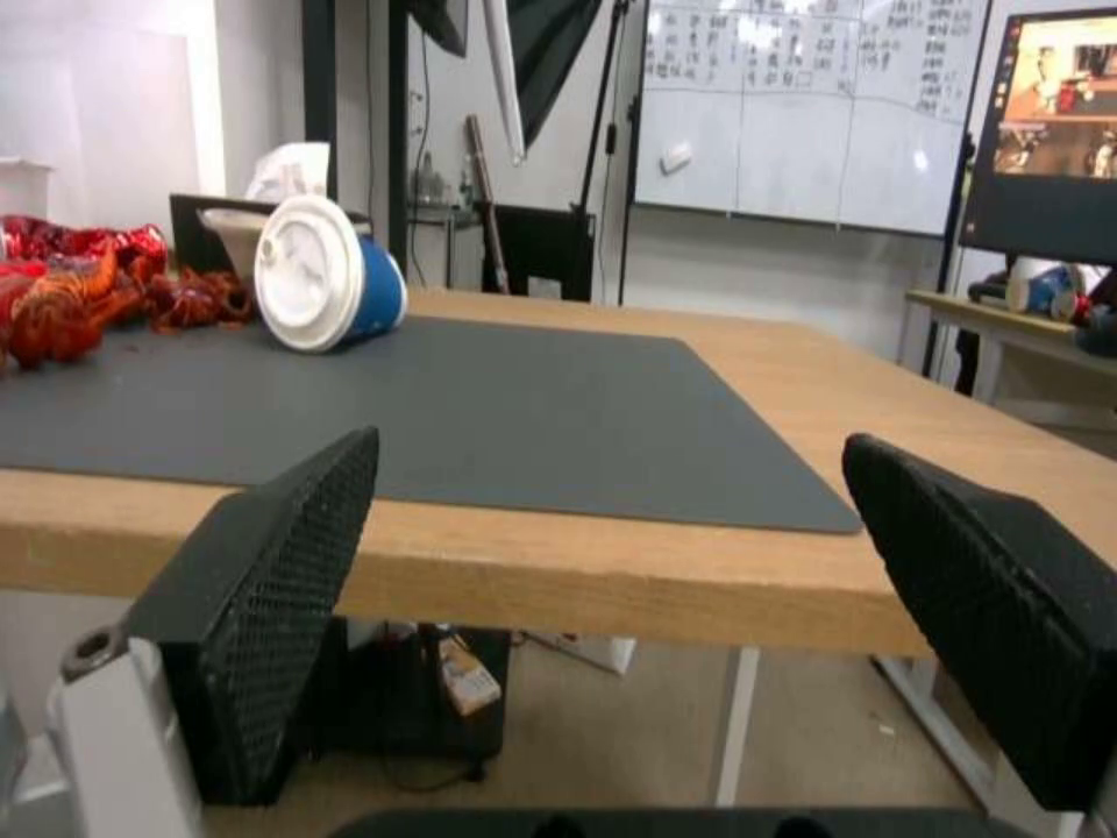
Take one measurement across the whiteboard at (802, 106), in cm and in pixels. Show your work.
True size: about 143.8 cm
Edge pixels: (642, 95), (965, 118)
Apparent size = sqrt((965 - 642)^2 + (118 - 95)^2) = 324 px
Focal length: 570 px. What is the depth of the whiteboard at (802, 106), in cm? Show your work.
Distance = focal length * true size / apparent size = 570 * 143.8 / 324 = 253.0 cm
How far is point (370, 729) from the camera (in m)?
1.103
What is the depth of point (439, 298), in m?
0.764
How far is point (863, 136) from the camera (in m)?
2.481
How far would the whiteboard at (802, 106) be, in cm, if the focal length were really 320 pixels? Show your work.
Distance = focal length * true size / apparent size = 320 * 143.8 / 324 = 142.0 cm
